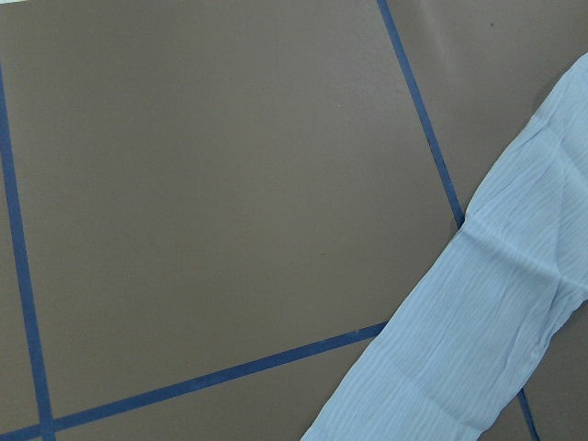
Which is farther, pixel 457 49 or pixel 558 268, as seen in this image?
pixel 457 49

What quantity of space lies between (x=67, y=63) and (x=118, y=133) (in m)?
0.09

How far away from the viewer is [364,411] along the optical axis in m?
0.37

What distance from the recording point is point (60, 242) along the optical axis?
0.37 metres

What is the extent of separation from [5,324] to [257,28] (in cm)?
36.3

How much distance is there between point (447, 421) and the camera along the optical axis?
377 mm

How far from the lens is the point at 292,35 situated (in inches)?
17.65

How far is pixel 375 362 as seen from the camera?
1.253ft

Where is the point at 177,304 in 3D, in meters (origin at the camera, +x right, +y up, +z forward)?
(-0.102, -0.071, 0.373)

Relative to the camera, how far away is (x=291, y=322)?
38.2 cm

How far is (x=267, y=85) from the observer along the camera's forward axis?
1.416ft

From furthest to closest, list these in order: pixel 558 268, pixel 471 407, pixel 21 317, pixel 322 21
pixel 322 21 → pixel 558 268 → pixel 471 407 → pixel 21 317

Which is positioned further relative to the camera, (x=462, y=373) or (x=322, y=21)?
(x=322, y=21)

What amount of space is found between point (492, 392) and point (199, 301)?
0.28 metres

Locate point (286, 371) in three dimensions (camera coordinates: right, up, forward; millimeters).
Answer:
(-7, -129, 372)

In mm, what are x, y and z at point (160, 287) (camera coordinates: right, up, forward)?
(-118, -56, 375)

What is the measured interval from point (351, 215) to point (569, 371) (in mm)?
253

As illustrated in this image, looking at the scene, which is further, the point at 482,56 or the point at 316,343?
the point at 482,56

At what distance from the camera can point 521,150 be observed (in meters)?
0.45

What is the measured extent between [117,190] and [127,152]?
3.7cm

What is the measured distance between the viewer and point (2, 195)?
376 mm

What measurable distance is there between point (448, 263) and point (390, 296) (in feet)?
0.22

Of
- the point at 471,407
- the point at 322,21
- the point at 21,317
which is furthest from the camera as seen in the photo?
the point at 322,21
